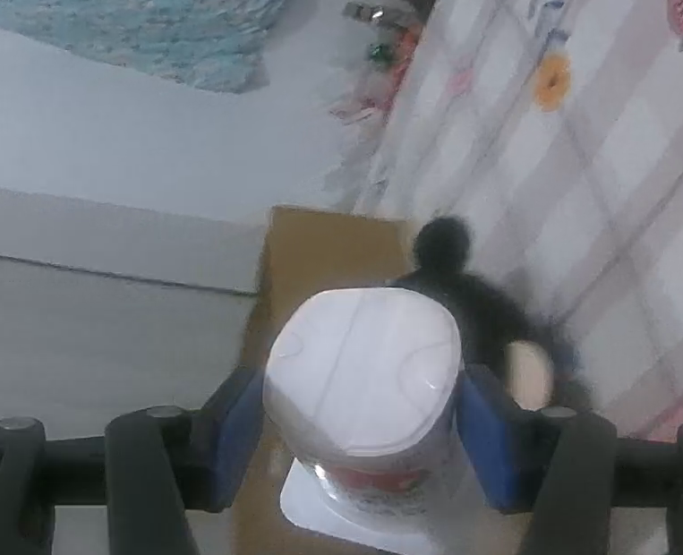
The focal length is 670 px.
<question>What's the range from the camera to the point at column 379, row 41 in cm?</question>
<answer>It's 184 centimetres away.</answer>
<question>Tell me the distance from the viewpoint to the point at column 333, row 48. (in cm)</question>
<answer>Maybe 196 centimetres.</answer>
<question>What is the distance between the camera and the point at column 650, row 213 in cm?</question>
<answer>I'd say 26 centimetres.</answer>
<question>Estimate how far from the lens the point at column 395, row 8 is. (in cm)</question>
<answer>That's 184 centimetres.</answer>
